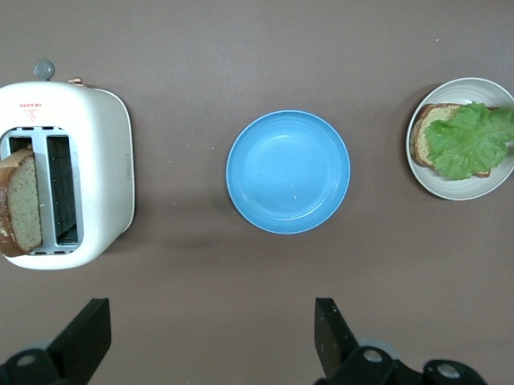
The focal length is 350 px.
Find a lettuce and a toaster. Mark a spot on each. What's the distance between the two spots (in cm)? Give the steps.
Lettuce: at (466, 143), depth ≈ 54.2 cm
Toaster: at (74, 124), depth ≈ 38.9 cm
Difference across the image ≈ 54.6 cm
Depth difference = 54.2 − 38.9 = 15.3 cm
Distance = √(difference across the image² + depth difference²) = √(54.6² + 15.3²) = 56.7 cm
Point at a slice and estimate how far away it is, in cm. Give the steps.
Pixel: (12, 206)
Opposite edges: (7, 158), (17, 255)
Apparent size = √((17 − 7)² + (255 − 158)²) = 98 px
Real size ≈ 10.2 cm
Distance from the camera = focal length × real size / apparent size = 350 × 10.2 / 98 = 36.4 cm
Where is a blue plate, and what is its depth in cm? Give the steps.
Pixel: (289, 161)
Opposite edges: (287, 110), (287, 234)
Apparent size = 234 − 110 = 124 px
Real size ≈ 19.9 cm
Distance from the camera = focal length × real size / apparent size = 350 × 19.9 / 124 = 56.2 cm
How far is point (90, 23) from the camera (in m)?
0.53
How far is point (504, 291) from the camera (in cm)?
62.6
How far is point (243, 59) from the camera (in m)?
0.55
